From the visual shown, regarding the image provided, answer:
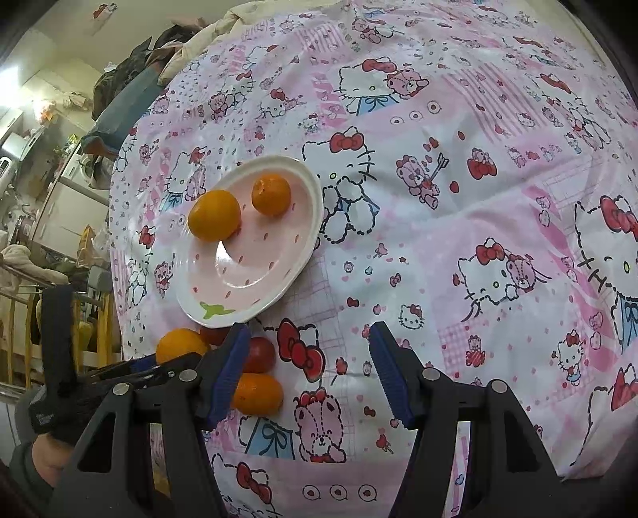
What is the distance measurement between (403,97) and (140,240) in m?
0.422

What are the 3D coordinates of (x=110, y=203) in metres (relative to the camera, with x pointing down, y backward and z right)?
(-0.133, -0.393, -0.431)

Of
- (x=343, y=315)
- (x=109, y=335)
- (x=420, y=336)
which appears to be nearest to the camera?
(x=420, y=336)

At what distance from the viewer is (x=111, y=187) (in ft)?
1.289

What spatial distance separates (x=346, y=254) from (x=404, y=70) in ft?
0.836

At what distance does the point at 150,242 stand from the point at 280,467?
1.135ft

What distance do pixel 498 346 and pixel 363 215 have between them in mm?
148

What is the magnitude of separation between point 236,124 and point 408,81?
0.874 feet

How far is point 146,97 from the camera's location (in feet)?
1.583

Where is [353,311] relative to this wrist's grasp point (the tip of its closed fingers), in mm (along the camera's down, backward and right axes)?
(-3, -48, 32)

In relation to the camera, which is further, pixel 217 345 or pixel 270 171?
pixel 270 171

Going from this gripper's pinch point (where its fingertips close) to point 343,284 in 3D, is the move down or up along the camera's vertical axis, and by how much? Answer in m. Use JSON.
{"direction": "up", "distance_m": 0.022}

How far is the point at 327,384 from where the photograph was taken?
6.59 inches

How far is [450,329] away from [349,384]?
8.0 centimetres

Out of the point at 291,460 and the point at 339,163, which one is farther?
the point at 339,163

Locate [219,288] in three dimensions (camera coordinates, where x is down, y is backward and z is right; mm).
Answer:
(25, -252, -95)

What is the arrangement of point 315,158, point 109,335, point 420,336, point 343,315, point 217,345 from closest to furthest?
point 420,336, point 343,315, point 217,345, point 315,158, point 109,335

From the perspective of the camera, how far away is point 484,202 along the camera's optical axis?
0.162 meters

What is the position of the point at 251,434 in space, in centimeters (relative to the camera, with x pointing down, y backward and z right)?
(15.3, -18.0, -5.2)

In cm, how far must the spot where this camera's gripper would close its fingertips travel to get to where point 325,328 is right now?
5.9

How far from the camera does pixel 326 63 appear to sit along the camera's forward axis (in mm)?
307

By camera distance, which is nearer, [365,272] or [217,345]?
[365,272]

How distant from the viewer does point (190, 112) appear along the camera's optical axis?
0.383 metres

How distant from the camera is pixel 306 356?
18.7cm

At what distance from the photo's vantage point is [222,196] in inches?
9.66

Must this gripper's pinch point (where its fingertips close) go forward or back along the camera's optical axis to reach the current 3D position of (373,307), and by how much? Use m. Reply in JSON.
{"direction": "forward", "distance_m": 0.042}

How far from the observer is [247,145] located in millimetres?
299
